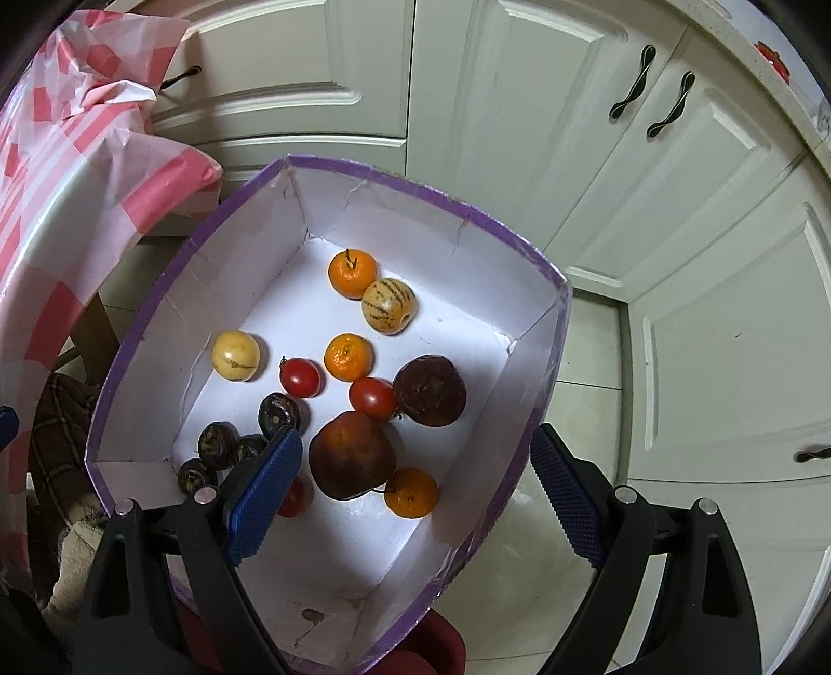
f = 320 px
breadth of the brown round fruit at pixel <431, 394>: 0.048 meters
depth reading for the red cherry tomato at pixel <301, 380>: 0.246 meters
